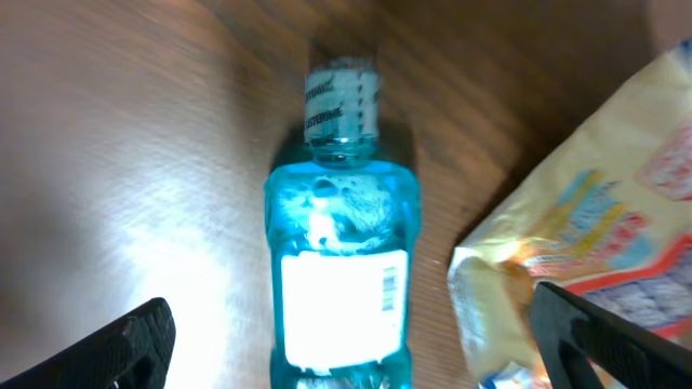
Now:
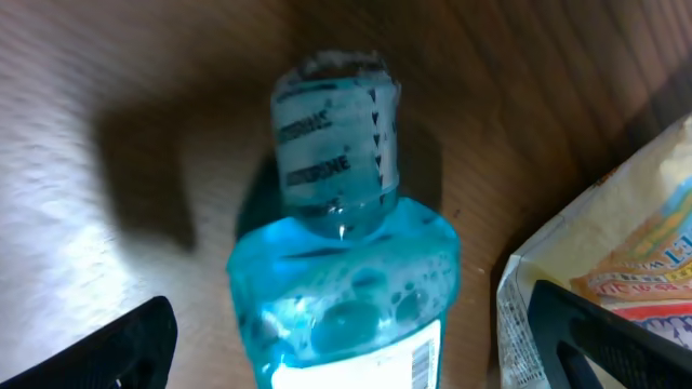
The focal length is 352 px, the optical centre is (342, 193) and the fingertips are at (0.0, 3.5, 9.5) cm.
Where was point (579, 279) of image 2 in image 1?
[502, 261]
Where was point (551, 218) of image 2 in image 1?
[485, 217]
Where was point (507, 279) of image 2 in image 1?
[454, 267]
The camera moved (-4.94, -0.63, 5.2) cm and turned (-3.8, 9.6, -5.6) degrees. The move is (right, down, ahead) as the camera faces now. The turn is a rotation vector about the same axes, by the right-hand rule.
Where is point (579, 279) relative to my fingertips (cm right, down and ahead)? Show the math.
Same point in image 1: (502, 261)
Lens distortion: small
With the camera's turn undone = (502, 261) rotated by (3.8, -9.6, 5.6) degrees = (428, 245)
Parallax in x = 428 - 579 = -151 px
Pixels from centre = 428 - 342 = 86 px
Depth = (focal length · move right - pixels from centre · move ahead) / parallax = (352 · (-4.94) - 86 · 5.2) / (-151) = (-1738.88 - 447.2) / (-151) = -2186.08 / (-151) = 14.5 cm
Right of the camera = (x - centre x) · depth / focal length = (579 - 342) · 14.5 / 352 = 9.8 cm
Down from the camera = (y - centre y) · depth / focal length = (279 - 193) · 14.5 / 352 = 3.5 cm
From the fingertips = (right, down, depth) - fingertips = (9.8, 3.5, 14.5) - (0.0, 3.5, 9.5) = (9.8, 0.0, 5.0) cm
Between the fingers? no
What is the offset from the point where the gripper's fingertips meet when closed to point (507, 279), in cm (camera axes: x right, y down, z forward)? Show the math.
Same point in image 1: (454, 267)
Lens distortion: small
With the camera's turn undone = (454, 267) rotated by (3.8, -9.6, 5.6) degrees = (385, 248)
Parallax in x = 385 - 507 = -122 px
Pixels from centre = 385 - 342 = 43 px
Depth = (focal length · move right - pixels from centre · move ahead) / parallax = (352 · (-4.94) - 43 · 5.2) / (-122) = (-1738.88 - 223.6) / (-122) = -1962.48 / (-122) = 16.1 cm
Right of the camera = (x - centre x) · depth / focal length = (507 - 342) · 16.1 / 352 = 7.5 cm
Down from the camera = (y - centre y) · depth / focal length = (279 - 193) · 16.1 / 352 = 3.9 cm
From the fingertips = (right, down, depth) - fingertips = (7.5, 3.9, 16.1) - (0.0, 3.5, 9.5) = (7.5, 0.4, 6.6) cm
Between the fingers? no
